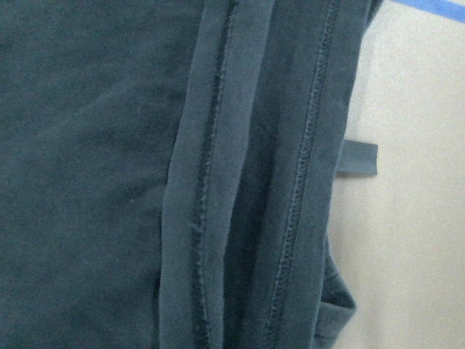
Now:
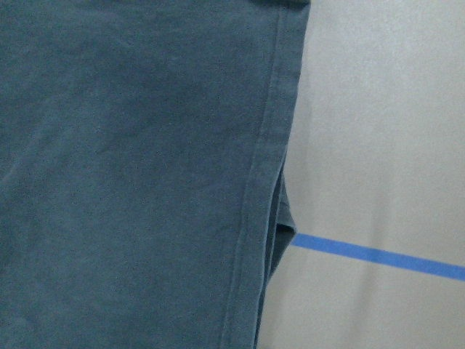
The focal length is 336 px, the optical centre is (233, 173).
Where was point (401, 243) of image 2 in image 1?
out of view
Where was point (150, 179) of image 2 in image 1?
out of view
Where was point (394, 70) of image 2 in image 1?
out of view
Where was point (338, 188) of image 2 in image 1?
out of view
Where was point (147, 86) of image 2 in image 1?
out of view
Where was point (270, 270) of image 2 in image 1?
[369, 14]
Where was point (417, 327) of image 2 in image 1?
out of view
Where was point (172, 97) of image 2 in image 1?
out of view
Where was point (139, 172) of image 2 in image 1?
out of view
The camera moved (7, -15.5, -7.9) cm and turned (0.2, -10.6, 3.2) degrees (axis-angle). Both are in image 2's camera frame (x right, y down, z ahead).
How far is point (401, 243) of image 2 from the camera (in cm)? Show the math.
In image 1: out of view, so can't triangulate
Estimated depth ≈ 23.9 cm
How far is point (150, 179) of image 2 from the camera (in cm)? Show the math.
In image 1: out of view, so can't triangulate
Estimated depth ≈ 25.0 cm
